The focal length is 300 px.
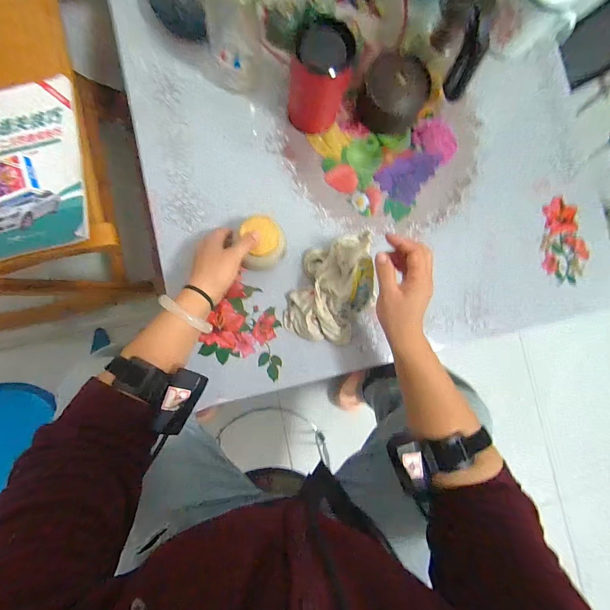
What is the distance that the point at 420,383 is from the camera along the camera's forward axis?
36.3 cm

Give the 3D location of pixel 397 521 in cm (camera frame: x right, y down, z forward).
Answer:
(14.7, 34.3, 47.7)

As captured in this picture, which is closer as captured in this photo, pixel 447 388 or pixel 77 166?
pixel 447 388

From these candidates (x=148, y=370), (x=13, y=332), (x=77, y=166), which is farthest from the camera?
(x=13, y=332)

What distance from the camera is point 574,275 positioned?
21.81 inches

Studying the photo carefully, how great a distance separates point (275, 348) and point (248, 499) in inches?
9.39

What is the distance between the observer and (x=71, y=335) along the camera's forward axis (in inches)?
42.22

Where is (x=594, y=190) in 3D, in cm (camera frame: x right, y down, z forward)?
(104.4, -41.3, 108.6)

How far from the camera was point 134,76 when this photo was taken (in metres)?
0.48

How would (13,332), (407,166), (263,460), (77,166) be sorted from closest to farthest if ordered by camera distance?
(77,166)
(407,166)
(263,460)
(13,332)

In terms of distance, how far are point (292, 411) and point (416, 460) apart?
1.883 feet

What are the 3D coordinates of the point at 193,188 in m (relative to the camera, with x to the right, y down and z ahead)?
(-0.180, -0.187, 0.484)

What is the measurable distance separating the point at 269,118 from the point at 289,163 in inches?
3.36

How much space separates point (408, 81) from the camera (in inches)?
18.73

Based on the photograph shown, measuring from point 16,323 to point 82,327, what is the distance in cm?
18.4

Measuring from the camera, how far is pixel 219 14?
474mm

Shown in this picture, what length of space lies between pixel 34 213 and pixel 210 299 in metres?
0.31

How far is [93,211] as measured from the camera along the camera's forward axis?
18.40 inches

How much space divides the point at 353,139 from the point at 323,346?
0.36 metres

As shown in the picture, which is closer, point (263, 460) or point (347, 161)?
point (347, 161)

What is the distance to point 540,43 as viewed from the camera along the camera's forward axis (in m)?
0.56

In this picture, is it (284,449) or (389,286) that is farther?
(284,449)

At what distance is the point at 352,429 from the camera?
0.85 meters
